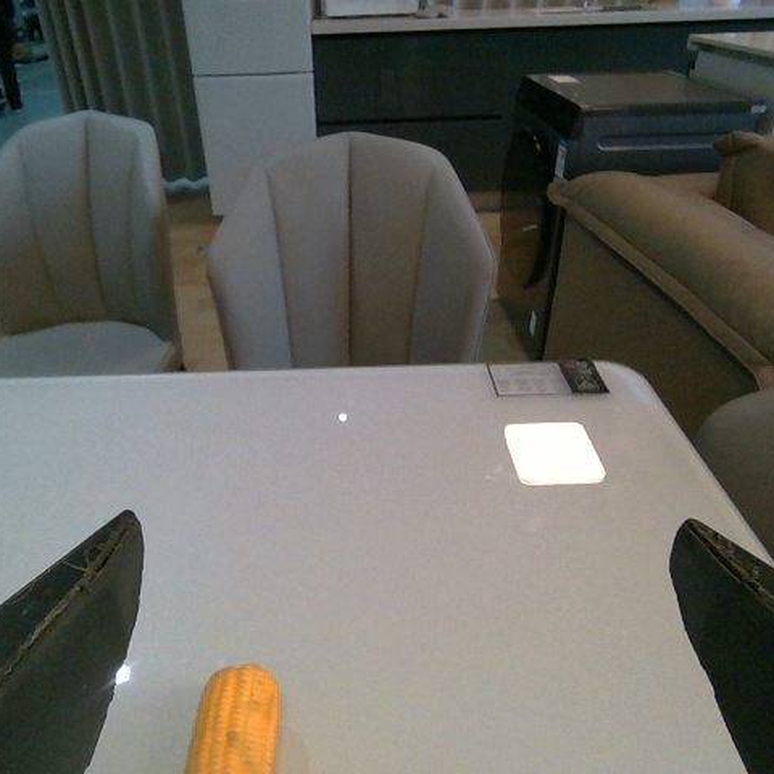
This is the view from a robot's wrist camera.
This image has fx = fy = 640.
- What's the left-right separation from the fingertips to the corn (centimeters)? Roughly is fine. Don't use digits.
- left: eight centimetres
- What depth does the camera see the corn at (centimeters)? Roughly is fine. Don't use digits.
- thirty-six centimetres
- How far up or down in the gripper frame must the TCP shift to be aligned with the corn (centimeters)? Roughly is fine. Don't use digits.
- down: twenty-seven centimetres
